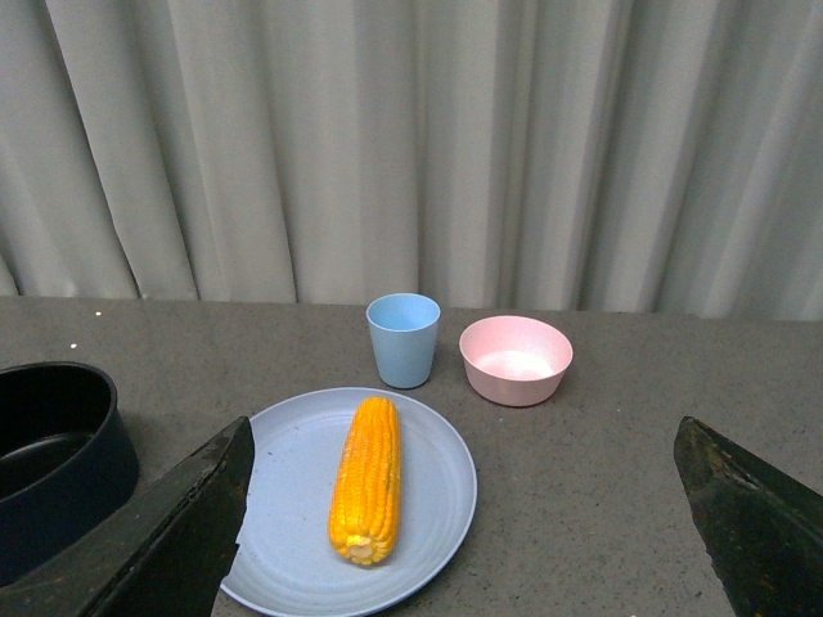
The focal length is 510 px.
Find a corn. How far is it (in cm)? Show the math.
Position in the image: (364, 514)
Opposite edges: (338, 475), (400, 486)
Size in pixels = √((400 - 338)² + (486 - 475)²) = 63 px
Actual size ≈ 4.8 cm
Depth = focal length × actual size / size in pixels = 510 × 4.8 / 63 = 38.9 cm
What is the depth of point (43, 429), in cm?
47.7
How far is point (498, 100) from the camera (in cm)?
57.8
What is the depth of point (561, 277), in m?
0.690
